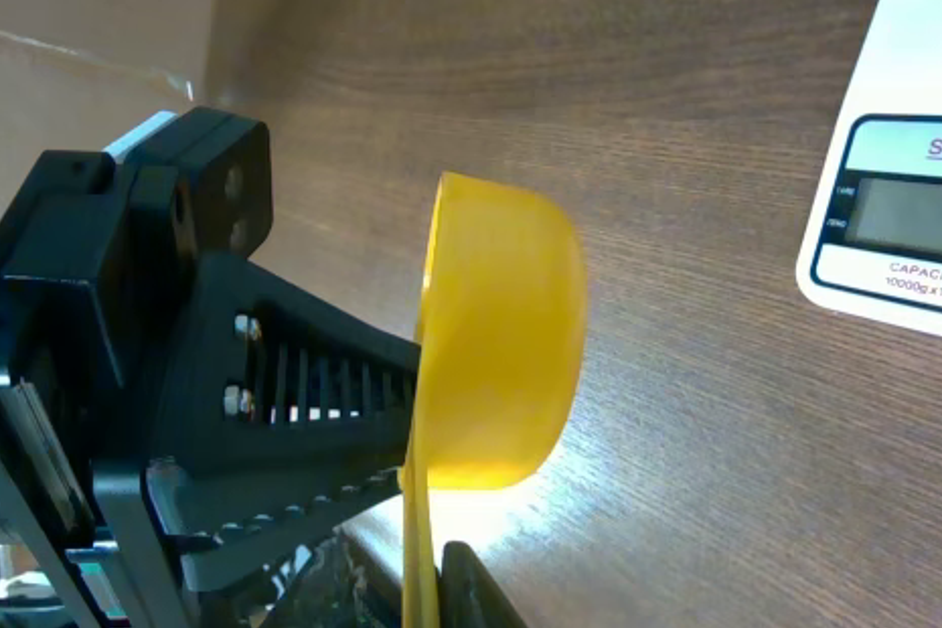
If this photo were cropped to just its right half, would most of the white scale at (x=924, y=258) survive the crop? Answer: Yes.
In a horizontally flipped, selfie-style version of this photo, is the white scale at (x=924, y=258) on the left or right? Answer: Left.
